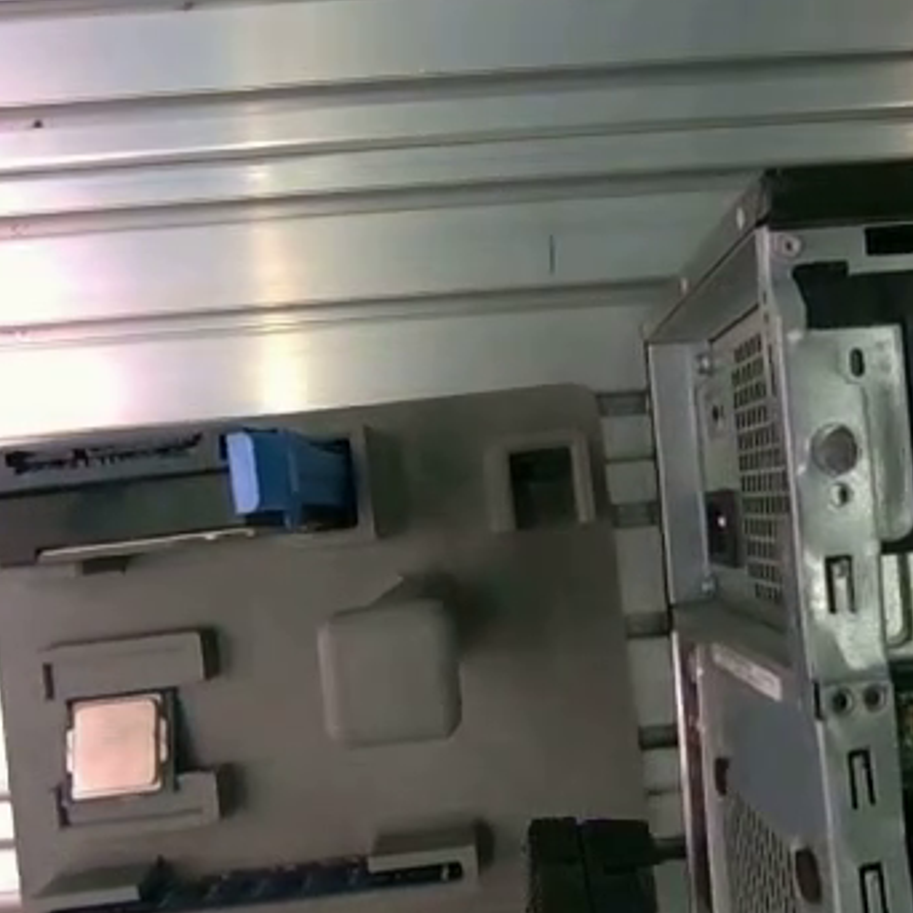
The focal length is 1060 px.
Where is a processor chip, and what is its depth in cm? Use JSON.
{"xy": [121, 735], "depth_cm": 35.7}
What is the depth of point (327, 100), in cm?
38.5
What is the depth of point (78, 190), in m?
0.382
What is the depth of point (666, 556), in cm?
37.3
